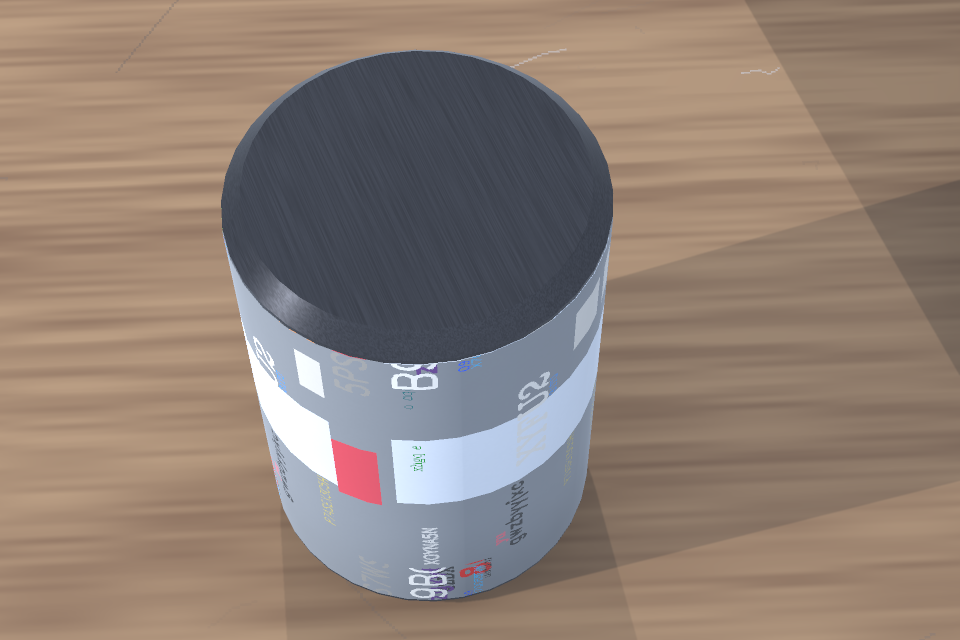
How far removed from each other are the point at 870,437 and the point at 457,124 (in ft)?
0.49

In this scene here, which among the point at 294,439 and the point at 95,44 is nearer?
the point at 294,439

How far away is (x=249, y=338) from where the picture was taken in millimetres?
333

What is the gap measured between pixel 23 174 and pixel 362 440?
6.98 inches

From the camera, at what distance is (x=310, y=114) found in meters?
0.33

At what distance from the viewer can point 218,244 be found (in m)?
0.45

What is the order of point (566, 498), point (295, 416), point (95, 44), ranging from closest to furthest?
point (295, 416), point (566, 498), point (95, 44)

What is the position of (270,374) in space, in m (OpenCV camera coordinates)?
(-0.041, 0.011, 0.331)

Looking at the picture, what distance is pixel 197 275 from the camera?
441 mm

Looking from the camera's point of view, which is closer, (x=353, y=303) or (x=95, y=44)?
(x=353, y=303)

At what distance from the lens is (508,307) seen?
303 mm

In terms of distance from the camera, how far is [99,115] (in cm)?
47.1

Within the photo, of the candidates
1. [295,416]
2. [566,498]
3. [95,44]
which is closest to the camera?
[295,416]

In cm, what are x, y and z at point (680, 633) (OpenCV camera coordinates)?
(4.5, 7.1, 38.6)

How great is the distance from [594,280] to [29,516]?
0.16m

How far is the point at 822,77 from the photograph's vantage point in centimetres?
47.8

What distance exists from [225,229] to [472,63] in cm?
6.0

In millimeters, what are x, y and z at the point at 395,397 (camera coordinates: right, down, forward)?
(-15, 14, 312)

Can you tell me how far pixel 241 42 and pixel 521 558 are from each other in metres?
0.18

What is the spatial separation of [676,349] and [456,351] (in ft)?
0.45

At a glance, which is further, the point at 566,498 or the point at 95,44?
the point at 95,44

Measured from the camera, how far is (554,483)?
36.5 centimetres

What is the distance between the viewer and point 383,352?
0.30 m
